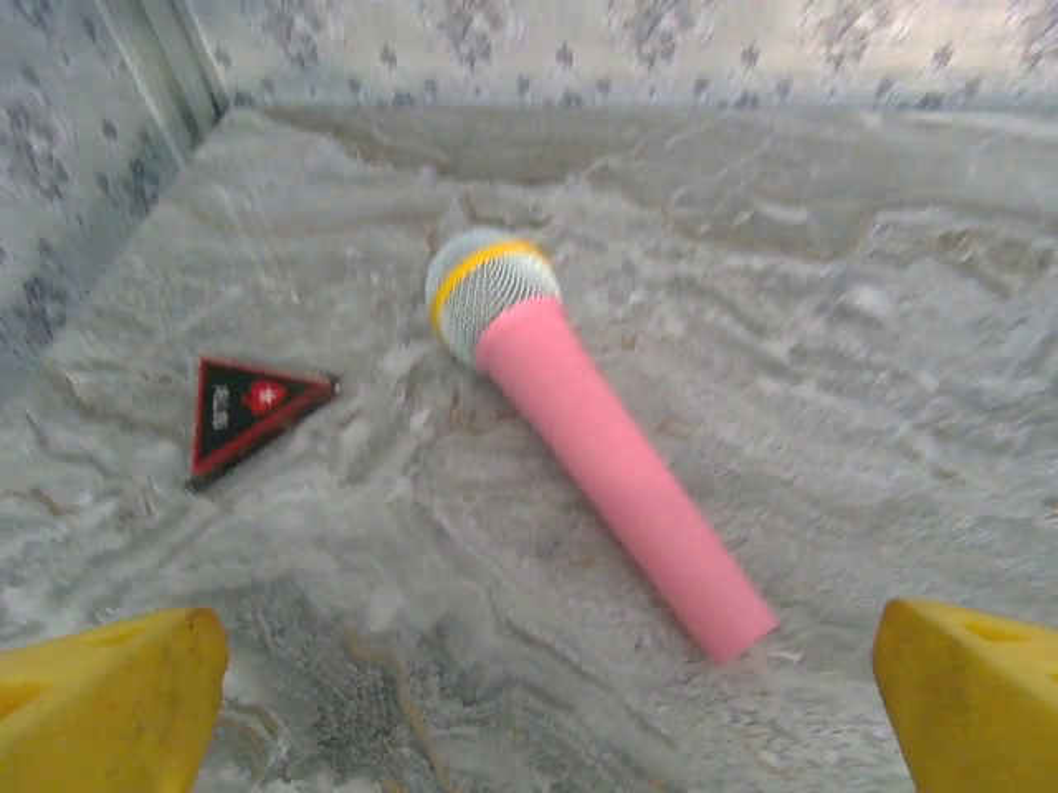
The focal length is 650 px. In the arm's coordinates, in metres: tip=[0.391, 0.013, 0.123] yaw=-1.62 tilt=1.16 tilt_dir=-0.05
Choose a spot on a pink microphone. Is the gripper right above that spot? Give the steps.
Pink microphone: pixel (579, 463)
Where the gripper would land: (555, 788)
Error right in the image ≈ 0.010 m
Error up in the image ≈ 0.090 m
Image right, in the arm's axes = (cos(yaw), sin(yaw)) = (cos(-1.62), sin(-1.62)) = (-0.049, -0.999)
Image up, in the arm's axes = (-sin(yaw), cos(yaw)) = (0.999, -0.049)
Move = error right * image right + error up * image up = 0.010 * (-0.049, -0.999) + 0.090 * (0.999, -0.049) = (0.089, -0.014) m
New position = tip + move = (0.391, 0.013) + (0.089, -0.014) = (0.480, -0.001) m
Length of the move = sqrt(0.089^2 + (-0.014)^2) = 0.090 m
Lined up (within 0.02 m)? 0.090 >= 0.02, so no
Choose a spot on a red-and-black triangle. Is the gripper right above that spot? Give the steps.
Red-and-black triangle: pixel (248, 410)
Where the gripper would land: (555, 788)
Error right in the image ≈ -0.116 m
Error up in the image ≈ 0.126 m
Image right, in the arm's axes = (cos(yaw), sin(yaw)) = (cos(-1.62), sin(-1.62)) = (-0.049, -0.999)
Image up, in the arm's axes = (-sin(yaw), cos(yaw)) = (0.999, -0.049)
Move = error right * image right + error up * image up = -0.116 * (-0.049, -0.999) + 0.126 * (0.999, -0.049) = (0.132, 0.110) m
New position = tip + move = (0.391, 0.013) + (0.132, 0.110) = (0.523, 0.123) m
Length of the move = sqrt(0.132^2 + 0.110^2) = 0.172 m
Lined up (within 0.02 m)? 0.172 >= 0.02, so no
